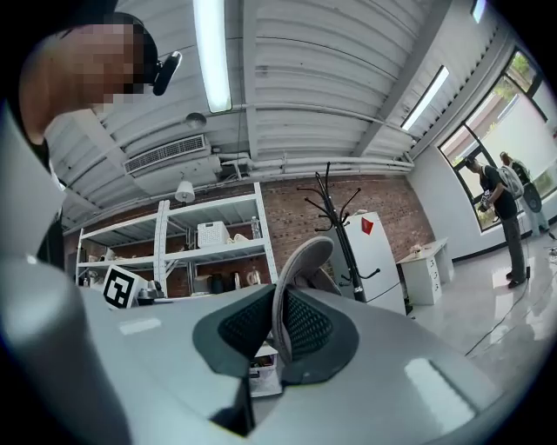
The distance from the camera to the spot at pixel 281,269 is 1.59m.
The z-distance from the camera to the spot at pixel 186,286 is 1.38m.
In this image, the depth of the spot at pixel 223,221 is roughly 1.53m.
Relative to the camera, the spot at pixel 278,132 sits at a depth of 1.65m.
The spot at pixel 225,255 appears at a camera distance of 1.35m.
